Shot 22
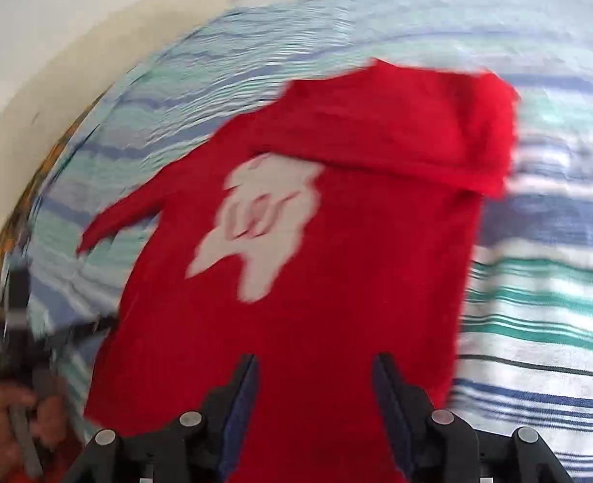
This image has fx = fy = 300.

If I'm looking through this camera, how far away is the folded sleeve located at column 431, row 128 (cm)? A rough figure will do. 23
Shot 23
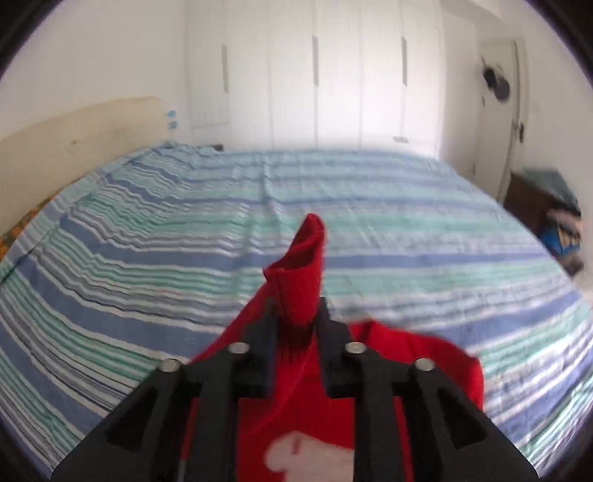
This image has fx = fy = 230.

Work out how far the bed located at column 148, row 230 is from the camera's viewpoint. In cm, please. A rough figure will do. 59
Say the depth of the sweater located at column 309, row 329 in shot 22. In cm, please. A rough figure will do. 18
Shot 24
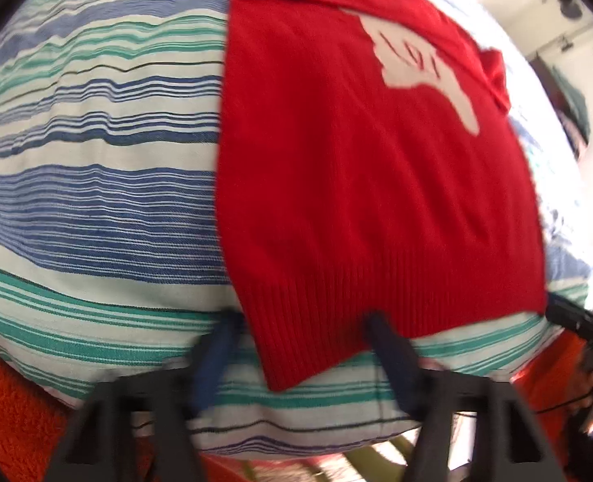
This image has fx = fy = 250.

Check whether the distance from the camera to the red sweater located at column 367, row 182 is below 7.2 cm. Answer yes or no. no
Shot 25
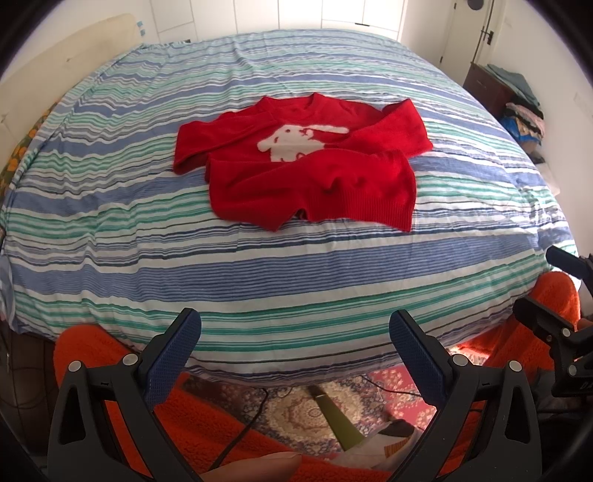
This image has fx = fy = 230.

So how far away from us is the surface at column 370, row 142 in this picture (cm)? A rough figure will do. 40
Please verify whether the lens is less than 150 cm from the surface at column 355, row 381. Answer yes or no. yes
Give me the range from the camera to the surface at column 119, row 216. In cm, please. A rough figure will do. 33
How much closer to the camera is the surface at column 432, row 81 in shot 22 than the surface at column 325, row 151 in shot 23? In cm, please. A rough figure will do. 84
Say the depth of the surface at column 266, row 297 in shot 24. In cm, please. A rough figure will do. 9
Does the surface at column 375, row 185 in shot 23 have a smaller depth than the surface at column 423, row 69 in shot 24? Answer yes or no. no
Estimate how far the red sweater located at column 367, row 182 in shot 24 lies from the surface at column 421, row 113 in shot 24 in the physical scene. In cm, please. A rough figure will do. 8
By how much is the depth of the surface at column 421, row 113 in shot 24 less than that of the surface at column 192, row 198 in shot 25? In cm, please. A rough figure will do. 21
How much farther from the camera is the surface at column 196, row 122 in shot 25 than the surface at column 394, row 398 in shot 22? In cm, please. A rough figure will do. 33
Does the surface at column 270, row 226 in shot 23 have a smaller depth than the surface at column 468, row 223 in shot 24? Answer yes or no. no
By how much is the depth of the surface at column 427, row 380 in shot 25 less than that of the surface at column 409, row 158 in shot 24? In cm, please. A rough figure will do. 6
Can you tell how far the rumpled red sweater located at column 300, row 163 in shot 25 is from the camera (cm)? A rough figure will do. 33
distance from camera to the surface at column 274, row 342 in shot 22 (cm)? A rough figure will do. 18
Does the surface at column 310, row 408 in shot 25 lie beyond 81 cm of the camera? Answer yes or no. no
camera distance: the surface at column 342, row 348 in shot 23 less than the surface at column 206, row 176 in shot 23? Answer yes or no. yes
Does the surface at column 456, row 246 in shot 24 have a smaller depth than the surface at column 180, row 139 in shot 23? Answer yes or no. yes
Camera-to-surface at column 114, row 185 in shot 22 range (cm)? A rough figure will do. 61
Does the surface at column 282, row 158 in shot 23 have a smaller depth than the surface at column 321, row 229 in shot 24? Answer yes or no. no
